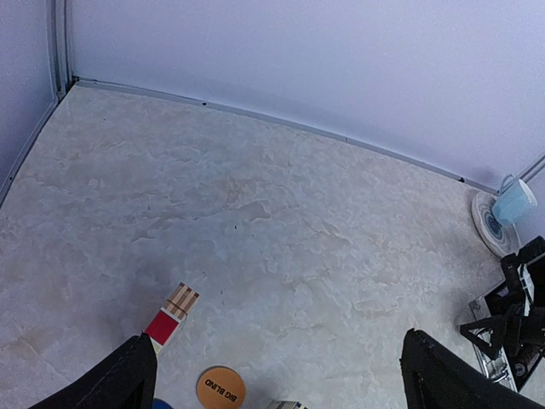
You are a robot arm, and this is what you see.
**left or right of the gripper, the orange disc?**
Left.

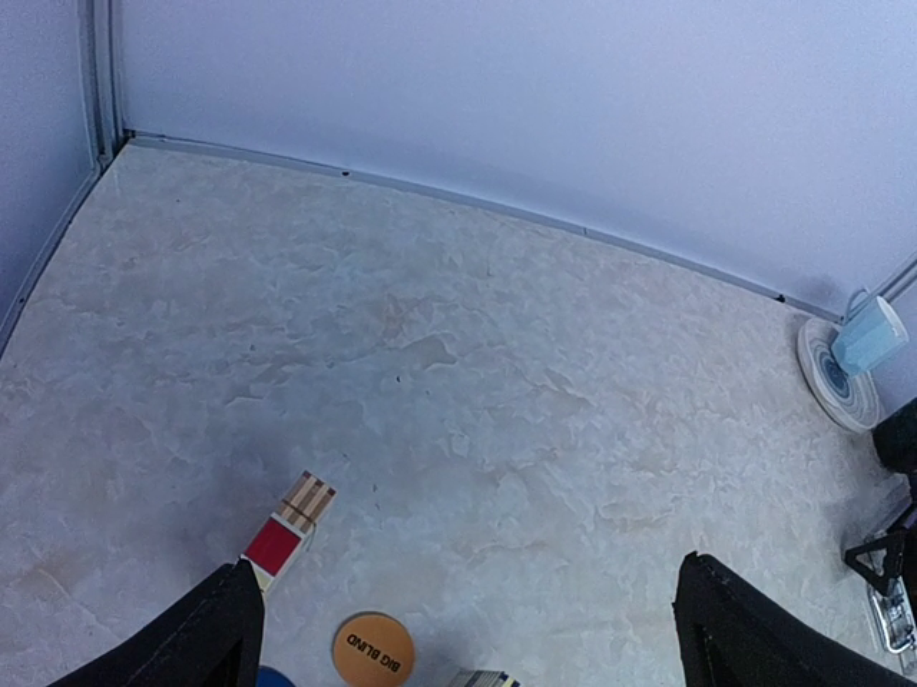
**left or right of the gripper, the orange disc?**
Left.

